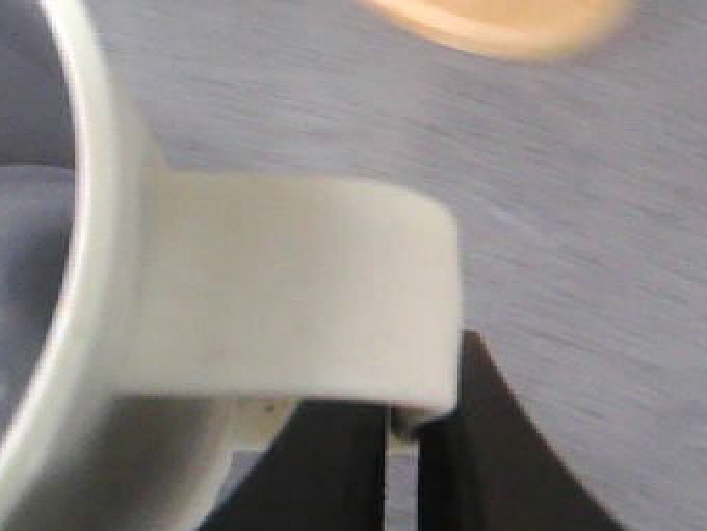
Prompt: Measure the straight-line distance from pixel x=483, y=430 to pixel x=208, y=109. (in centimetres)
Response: 26 centimetres

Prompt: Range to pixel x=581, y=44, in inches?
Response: 15 inches

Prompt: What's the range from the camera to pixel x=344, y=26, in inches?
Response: 14 inches

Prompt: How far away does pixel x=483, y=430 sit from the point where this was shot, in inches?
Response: 4 inches

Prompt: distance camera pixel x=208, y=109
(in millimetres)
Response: 333 millimetres

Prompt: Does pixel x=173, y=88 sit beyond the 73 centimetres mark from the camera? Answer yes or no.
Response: no

